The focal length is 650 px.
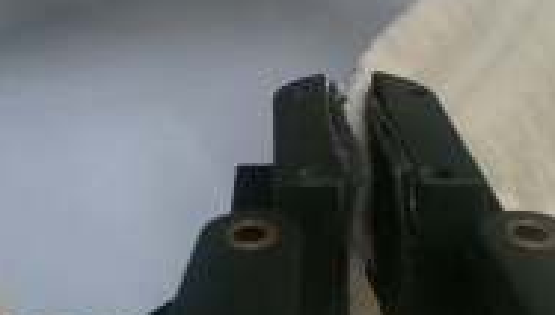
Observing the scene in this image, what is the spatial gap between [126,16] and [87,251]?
8.0 cm

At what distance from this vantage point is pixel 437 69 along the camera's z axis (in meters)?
0.130

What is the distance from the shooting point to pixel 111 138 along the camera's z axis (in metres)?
0.187

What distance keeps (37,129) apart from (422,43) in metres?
0.119

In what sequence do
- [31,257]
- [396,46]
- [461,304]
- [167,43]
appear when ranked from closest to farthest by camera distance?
[461,304]
[396,46]
[31,257]
[167,43]

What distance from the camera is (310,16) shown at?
201mm

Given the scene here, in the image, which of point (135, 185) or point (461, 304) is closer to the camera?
point (461, 304)

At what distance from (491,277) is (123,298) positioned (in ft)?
0.378

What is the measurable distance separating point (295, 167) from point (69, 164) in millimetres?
120

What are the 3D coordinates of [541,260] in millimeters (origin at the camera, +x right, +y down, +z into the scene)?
(27, 10, 67)

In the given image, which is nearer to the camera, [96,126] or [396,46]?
[396,46]

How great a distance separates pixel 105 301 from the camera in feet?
0.537

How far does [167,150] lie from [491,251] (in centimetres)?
12.6

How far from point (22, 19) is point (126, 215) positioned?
0.278 feet

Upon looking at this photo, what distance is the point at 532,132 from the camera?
0.151 m

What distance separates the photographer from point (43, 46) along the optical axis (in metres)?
0.206

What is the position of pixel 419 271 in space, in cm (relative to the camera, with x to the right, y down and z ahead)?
(1.7, 1.3, 7.8)

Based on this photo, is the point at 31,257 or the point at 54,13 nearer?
the point at 31,257

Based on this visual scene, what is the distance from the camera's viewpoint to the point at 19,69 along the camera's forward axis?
0.202 m

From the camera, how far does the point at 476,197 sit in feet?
0.246

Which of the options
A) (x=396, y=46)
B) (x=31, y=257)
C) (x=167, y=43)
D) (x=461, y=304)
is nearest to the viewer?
(x=461, y=304)

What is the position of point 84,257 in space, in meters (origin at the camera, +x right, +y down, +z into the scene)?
(-0.049, 0.025, 0.170)

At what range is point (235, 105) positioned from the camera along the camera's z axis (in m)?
0.187
